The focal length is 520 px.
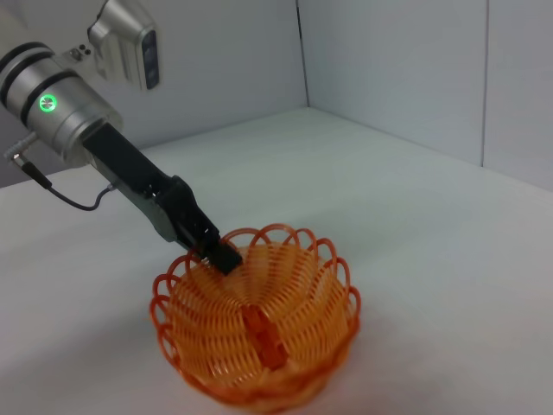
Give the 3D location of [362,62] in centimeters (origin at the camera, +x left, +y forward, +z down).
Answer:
(-10.8, 70.5, -19.6)

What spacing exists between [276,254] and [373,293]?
80mm

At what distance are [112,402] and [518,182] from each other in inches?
16.41

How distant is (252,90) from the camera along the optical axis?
839 mm

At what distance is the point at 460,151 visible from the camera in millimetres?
592

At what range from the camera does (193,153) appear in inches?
29.67

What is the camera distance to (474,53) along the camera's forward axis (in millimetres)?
528

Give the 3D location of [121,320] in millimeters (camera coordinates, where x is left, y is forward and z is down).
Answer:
(125, 412, 87)

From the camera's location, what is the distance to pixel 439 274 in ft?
1.33

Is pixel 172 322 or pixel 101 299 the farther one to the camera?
pixel 101 299

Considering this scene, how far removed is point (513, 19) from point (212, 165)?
15.39 inches

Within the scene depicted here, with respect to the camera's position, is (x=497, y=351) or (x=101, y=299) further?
(x=101, y=299)

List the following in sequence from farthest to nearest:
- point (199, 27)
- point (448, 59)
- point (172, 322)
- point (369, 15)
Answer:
point (199, 27) → point (369, 15) → point (448, 59) → point (172, 322)

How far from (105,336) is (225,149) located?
400 mm

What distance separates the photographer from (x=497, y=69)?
19.97 inches

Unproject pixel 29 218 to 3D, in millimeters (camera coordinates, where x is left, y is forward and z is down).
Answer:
(297, 622, 11)

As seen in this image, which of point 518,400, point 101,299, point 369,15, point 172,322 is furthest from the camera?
point 369,15

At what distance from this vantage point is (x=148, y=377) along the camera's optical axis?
35.0 centimetres

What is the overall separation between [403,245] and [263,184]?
0.709ft

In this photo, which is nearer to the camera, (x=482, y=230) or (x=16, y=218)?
(x=482, y=230)

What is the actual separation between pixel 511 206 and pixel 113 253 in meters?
0.38

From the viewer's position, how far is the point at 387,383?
31.5 cm

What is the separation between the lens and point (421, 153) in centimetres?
62.9
